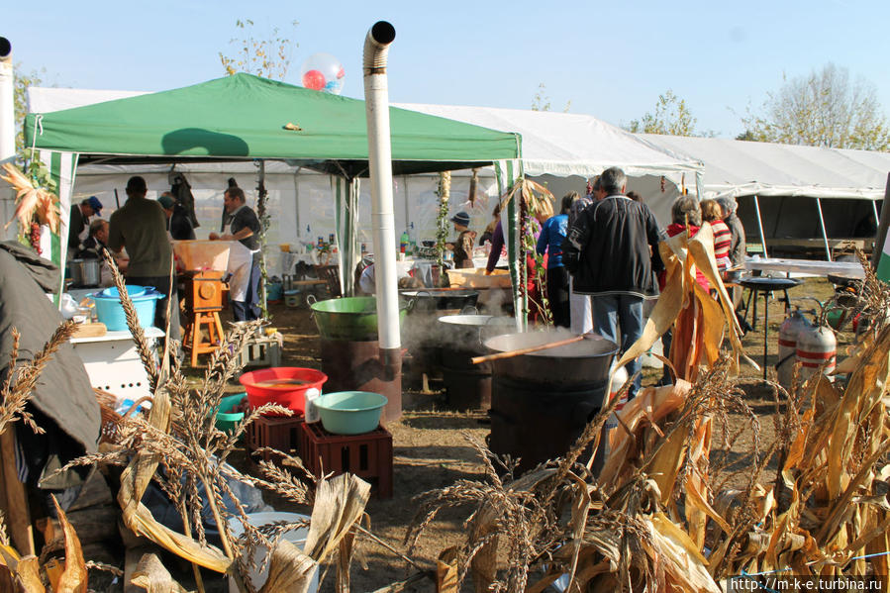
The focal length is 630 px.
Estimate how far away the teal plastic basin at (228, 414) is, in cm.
450.0
